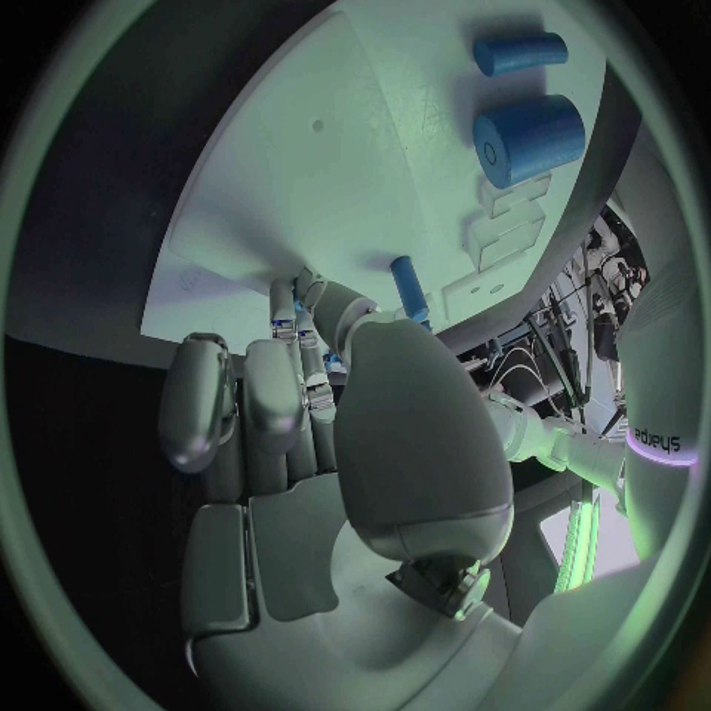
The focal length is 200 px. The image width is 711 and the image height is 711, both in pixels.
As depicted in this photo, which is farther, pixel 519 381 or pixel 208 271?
pixel 519 381

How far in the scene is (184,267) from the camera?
0.100m

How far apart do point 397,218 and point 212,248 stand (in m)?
0.110

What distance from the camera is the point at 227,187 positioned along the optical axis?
0.066m

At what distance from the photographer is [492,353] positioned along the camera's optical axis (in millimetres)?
1277

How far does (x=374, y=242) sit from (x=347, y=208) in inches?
1.24

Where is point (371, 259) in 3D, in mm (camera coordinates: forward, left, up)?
(138, -15, 55)

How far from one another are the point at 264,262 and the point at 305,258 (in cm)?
2.6

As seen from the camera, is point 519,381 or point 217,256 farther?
point 519,381

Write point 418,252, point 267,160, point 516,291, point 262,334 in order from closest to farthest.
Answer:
point 267,160, point 418,252, point 262,334, point 516,291

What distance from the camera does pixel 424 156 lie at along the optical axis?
0.266ft

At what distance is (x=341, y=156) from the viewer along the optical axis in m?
0.074

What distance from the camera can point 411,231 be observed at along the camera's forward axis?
12.4 centimetres

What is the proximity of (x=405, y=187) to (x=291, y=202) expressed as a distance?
6.3 cm

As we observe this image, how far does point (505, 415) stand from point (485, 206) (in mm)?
355

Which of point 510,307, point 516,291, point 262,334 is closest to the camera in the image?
point 262,334

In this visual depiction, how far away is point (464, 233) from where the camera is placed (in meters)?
0.140

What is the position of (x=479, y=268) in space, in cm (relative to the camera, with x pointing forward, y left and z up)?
(15.1, -11.7, 6.2)

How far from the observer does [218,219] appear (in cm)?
7.6

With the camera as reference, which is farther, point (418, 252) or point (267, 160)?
point (418, 252)

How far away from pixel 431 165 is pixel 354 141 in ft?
0.153

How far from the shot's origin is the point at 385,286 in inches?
6.79

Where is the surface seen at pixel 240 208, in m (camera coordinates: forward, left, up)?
(0.077, 0.053, 0.056)
